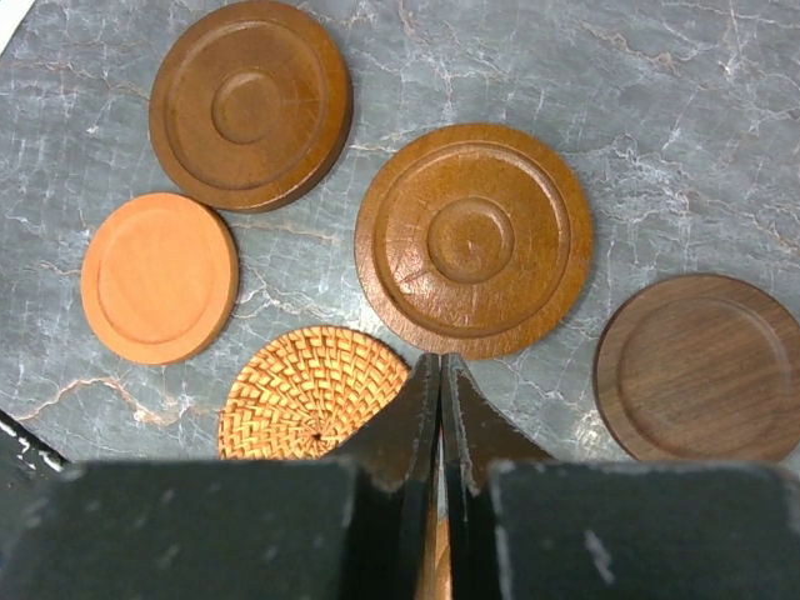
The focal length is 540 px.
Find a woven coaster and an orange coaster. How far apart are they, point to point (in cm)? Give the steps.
Woven coaster: at (321, 378), depth ≈ 26.0 cm
Orange coaster: at (159, 271), depth ≈ 27.9 cm
Offset in the image plane ≈ 10.4 cm
Depth offset = 27.9 - 26.0 = 1.9 cm
Distance = √(offset in the image plane² + depth offset²) = √(10.4² + 1.9²) = 10.6 cm
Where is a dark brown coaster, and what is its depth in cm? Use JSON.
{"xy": [704, 371], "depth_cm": 22.9}
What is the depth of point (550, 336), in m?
0.248
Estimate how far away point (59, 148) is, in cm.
30.4
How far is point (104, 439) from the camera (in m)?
0.284
